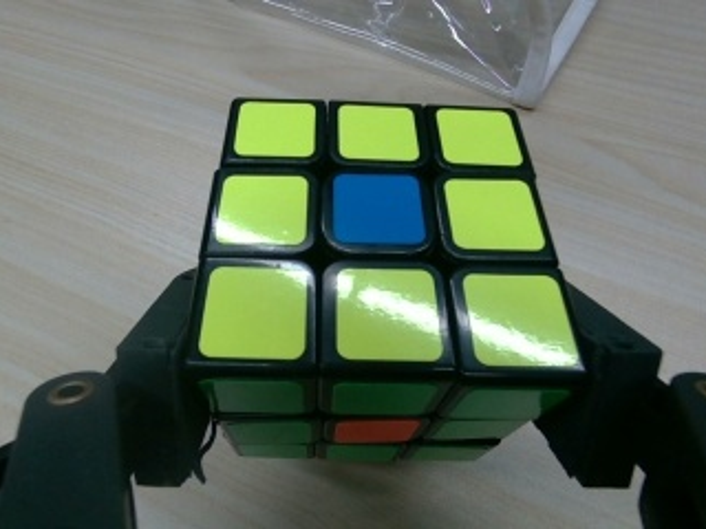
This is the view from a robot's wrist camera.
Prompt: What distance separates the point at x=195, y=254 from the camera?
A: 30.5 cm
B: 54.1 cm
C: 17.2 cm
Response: C

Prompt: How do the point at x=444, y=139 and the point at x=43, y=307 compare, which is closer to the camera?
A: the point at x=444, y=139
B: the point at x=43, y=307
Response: A

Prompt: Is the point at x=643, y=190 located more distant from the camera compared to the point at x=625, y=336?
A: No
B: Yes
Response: B

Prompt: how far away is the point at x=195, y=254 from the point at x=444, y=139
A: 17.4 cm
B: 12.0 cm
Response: B

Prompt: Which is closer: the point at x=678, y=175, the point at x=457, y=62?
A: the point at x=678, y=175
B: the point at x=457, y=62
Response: A

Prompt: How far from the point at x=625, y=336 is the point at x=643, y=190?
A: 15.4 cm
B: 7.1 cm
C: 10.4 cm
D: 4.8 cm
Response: A

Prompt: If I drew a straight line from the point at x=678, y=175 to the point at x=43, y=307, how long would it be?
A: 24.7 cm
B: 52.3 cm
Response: A

